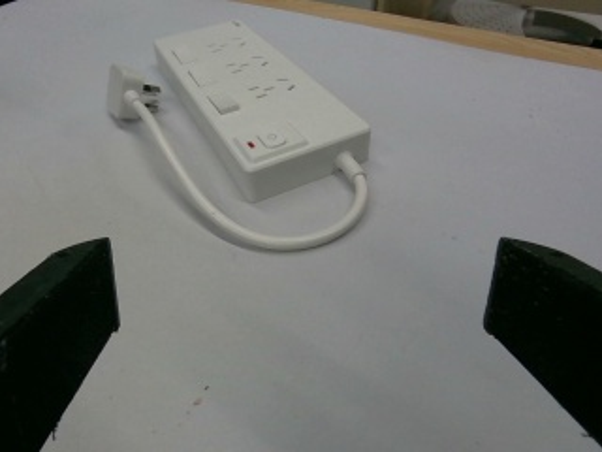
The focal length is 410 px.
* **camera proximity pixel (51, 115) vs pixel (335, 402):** pixel (335, 402)
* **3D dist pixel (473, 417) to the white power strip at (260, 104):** 214 mm
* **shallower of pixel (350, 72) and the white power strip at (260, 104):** the white power strip at (260, 104)
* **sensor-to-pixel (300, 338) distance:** 185 mm
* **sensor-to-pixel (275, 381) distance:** 172 mm
